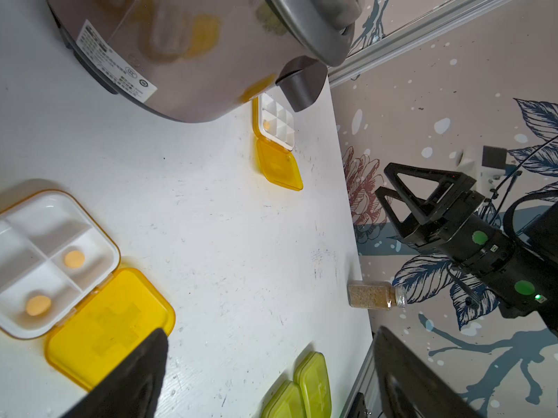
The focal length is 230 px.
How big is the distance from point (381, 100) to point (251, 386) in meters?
0.669

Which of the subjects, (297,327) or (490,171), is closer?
(490,171)

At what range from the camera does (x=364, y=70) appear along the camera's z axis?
66.3cm

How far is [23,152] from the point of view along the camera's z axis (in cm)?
14.8

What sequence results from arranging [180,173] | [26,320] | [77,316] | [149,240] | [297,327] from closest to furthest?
[26,320], [77,316], [149,240], [180,173], [297,327]

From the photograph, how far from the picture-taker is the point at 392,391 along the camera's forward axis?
84mm

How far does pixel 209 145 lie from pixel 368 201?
52.8cm

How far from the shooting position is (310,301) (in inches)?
16.74

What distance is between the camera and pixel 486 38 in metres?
0.513

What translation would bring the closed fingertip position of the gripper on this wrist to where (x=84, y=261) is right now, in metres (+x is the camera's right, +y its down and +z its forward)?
(-0.136, -0.013, 0.067)

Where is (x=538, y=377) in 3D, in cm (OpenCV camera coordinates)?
(53.2, 32.5, 51.5)

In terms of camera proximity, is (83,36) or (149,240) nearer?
(83,36)

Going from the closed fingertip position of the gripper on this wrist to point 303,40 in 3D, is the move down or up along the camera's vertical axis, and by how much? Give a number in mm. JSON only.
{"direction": "up", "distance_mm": 134}

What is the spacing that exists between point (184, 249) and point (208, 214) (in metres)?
0.048

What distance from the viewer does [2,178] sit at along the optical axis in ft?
0.458

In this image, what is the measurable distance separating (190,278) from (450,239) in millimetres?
302

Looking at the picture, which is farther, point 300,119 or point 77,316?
point 300,119

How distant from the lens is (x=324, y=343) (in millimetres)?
444

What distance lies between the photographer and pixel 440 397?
0.212ft

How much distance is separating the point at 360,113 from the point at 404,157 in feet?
0.558

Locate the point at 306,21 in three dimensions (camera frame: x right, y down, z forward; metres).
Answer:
(0.013, -0.090, 0.119)

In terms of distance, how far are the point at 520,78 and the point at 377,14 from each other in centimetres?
31.9

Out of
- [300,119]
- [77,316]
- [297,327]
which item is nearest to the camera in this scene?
[77,316]

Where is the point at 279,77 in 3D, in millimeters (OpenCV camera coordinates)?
(0, -94, 177)

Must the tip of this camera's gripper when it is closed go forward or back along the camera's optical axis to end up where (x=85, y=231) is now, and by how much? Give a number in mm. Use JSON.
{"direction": "forward", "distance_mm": 64}

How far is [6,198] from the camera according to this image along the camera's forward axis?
0.458ft

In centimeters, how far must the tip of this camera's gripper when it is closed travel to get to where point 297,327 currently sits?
31.4
